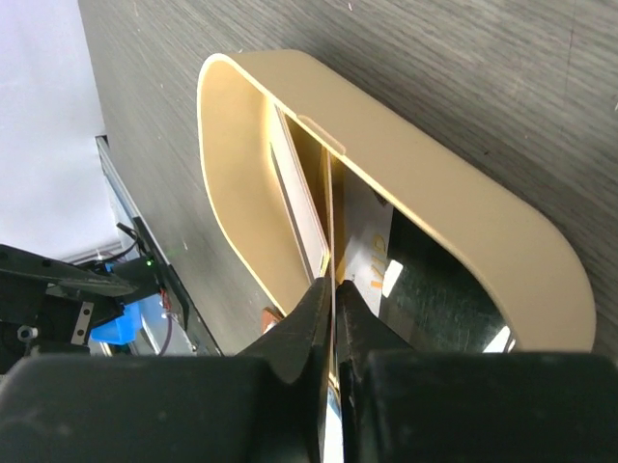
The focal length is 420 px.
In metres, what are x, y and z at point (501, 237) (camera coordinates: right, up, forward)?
(0.049, -0.002, 0.102)

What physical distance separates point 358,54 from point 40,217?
0.86 meters

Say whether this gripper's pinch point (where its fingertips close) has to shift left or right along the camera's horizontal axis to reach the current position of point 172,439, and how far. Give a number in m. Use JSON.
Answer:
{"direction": "left", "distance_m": 0.019}

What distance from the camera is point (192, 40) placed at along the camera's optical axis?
0.30m

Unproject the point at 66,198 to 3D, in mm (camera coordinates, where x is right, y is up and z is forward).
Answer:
(-468, 64, 843)

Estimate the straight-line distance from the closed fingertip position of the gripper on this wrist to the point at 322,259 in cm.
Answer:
4.2

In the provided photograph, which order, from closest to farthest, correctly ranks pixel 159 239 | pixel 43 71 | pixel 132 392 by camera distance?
pixel 132 392 < pixel 159 239 < pixel 43 71

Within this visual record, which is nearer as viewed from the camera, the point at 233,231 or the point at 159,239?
the point at 233,231

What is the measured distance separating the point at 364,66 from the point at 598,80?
0.290ft

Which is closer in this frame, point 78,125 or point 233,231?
point 233,231

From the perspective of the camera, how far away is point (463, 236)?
99mm

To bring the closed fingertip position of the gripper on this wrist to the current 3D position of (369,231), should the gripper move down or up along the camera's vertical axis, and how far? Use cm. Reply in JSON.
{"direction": "up", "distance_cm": 2.0}

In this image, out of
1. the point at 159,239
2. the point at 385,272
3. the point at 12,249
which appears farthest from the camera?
the point at 159,239

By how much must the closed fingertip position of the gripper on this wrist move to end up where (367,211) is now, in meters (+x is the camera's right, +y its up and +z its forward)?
(0.015, 0.028, 0.018)

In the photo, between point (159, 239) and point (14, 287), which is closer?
point (14, 287)

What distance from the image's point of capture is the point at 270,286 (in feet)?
0.69

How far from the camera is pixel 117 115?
0.59 meters

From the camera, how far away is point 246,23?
0.23m

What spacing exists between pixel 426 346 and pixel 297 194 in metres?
0.09

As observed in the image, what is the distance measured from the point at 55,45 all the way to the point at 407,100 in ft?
2.30

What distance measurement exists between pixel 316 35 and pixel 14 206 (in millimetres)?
814

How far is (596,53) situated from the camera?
9.7cm

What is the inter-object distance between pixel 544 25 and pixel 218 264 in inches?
14.00

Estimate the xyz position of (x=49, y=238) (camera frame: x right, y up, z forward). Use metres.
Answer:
(-0.521, -0.015, 0.879)

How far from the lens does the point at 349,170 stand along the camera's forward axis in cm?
17.0

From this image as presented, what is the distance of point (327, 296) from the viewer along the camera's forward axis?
12.6 centimetres

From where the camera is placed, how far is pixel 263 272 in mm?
218
